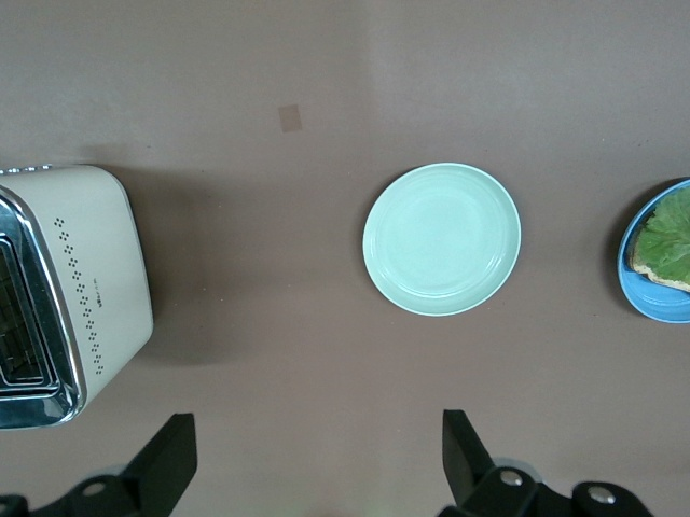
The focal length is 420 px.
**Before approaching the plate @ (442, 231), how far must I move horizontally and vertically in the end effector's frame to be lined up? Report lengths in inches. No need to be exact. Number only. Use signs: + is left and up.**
-5, 3

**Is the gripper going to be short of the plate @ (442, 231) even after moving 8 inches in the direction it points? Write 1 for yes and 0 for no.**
1

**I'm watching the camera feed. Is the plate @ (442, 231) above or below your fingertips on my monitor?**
above

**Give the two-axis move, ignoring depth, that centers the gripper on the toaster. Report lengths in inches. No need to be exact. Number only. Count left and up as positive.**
10, 0

